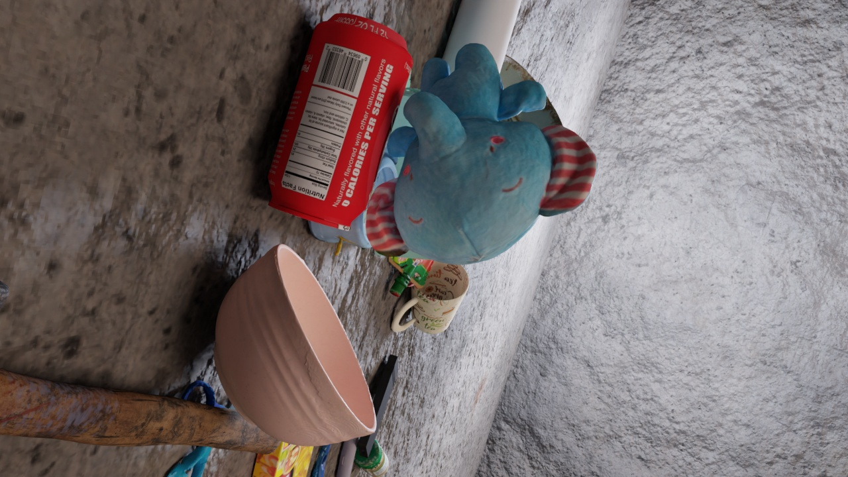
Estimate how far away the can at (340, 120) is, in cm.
44.1
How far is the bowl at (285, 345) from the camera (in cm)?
43.9
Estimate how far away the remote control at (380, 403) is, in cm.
84.4
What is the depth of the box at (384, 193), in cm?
63.2
